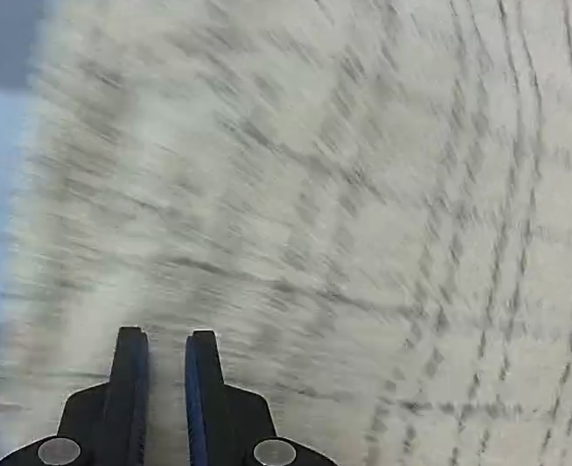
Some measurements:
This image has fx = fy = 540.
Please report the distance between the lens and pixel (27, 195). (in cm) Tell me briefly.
It's about 16.3 cm away.
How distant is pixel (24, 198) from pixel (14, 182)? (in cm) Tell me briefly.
~0.7 cm
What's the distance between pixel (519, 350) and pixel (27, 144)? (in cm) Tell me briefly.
roughly 20.2 cm
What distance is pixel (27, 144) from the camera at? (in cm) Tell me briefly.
16.6 cm or so.
